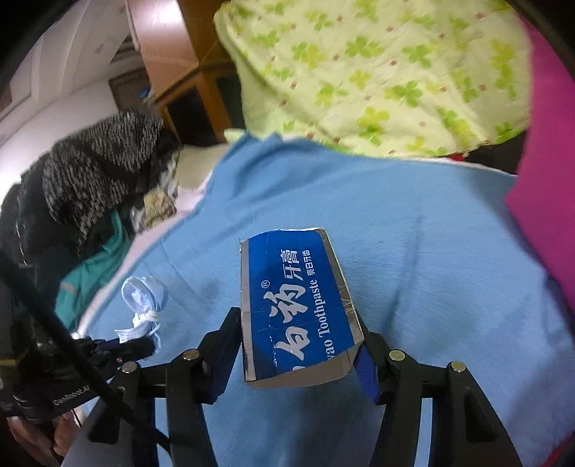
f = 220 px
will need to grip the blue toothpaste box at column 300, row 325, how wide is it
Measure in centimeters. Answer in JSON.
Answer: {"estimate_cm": 5.6}
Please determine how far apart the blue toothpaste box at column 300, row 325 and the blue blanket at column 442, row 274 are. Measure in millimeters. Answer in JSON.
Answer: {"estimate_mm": 188}
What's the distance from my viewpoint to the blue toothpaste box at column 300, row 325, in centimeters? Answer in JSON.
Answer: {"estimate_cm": 10.0}
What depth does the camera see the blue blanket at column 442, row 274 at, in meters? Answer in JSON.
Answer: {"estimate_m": 0.199}
